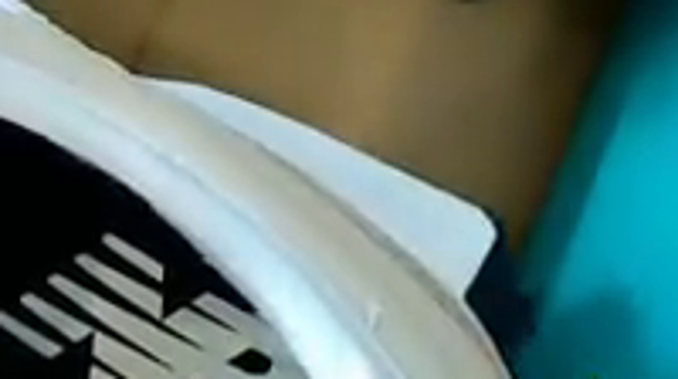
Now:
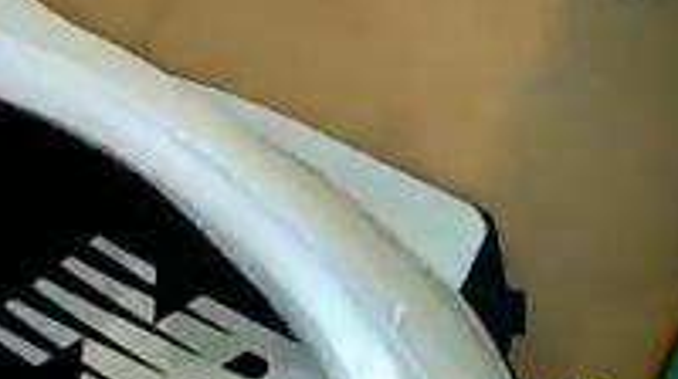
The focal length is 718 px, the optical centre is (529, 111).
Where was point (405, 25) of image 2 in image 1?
[309, 37]
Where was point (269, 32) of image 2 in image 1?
[220, 47]
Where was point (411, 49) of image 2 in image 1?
[315, 53]
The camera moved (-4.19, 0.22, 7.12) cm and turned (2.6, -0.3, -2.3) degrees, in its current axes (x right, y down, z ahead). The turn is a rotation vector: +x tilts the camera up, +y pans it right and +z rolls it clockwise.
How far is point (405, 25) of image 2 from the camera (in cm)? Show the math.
Match in image 1: (309, 37)
Lens distortion: too large to triangulate
Estimated depth ≈ 15.4 cm
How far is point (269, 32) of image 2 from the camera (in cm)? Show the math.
Match in image 1: (220, 47)
Lens distortion: too large to triangulate
Estimated depth ≈ 14.5 cm
